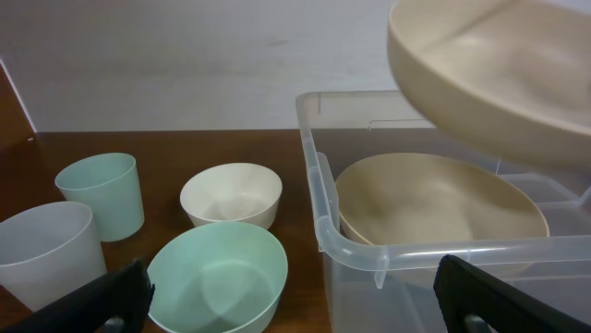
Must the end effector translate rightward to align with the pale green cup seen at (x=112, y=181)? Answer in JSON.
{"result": false}
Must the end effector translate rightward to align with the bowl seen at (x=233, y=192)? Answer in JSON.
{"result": false}
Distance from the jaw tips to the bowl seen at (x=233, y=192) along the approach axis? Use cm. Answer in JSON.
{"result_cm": 27.7}
